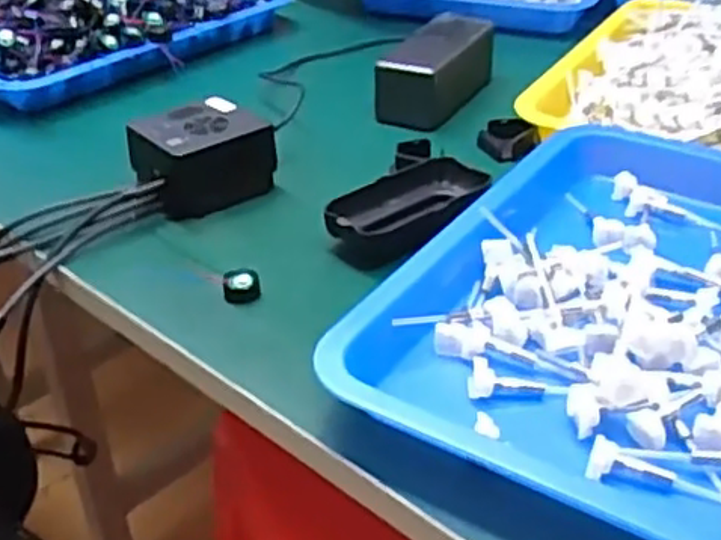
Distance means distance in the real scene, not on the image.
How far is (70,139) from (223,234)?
0.283 metres

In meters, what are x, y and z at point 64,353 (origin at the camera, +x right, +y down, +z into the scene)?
(-0.354, 0.100, 1.069)

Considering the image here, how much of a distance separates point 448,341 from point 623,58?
37.1cm

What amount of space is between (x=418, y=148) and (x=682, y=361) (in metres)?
0.271

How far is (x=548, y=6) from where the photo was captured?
0.869m

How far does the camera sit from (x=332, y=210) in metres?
0.547

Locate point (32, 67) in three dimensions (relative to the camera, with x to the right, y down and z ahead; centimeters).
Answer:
(-27.0, -16.7, 74.1)

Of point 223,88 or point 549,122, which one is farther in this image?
point 223,88

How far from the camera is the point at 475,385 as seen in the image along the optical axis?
43.0cm

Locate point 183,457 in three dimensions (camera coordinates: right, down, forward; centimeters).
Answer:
(-23.9, 25.3, 120.4)

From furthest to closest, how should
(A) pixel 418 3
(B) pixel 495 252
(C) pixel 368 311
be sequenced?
1. (A) pixel 418 3
2. (B) pixel 495 252
3. (C) pixel 368 311

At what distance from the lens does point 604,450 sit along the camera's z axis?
1.274 feet

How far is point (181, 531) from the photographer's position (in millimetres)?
1243

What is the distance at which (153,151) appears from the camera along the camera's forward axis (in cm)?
59.6

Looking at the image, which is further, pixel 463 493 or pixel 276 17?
pixel 276 17

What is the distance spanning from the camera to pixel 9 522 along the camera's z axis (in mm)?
851

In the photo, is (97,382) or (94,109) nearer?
(94,109)

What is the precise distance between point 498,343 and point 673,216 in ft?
0.592

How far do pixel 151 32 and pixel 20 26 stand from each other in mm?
108

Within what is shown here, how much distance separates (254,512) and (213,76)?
38.5 cm

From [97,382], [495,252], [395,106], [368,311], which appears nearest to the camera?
[368,311]

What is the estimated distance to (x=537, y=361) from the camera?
44.7cm

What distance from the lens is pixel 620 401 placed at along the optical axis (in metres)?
0.404
